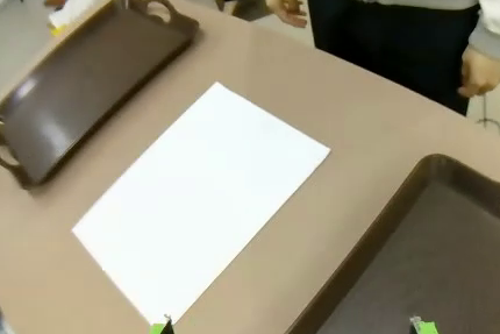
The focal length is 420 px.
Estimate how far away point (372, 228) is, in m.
0.421
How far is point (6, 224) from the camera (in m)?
0.557
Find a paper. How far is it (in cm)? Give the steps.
Location: (173, 221)
Edges: (116, 283), (270, 115)
Apparent span = √((270 − 116)² + (283 − 115)²) = 228 px
Physical span ≈ 29.3 cm
Distance = focal length × physical span / apparent span = 420 × 29.3 / 228 = 54.0 cm
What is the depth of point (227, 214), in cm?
49.2
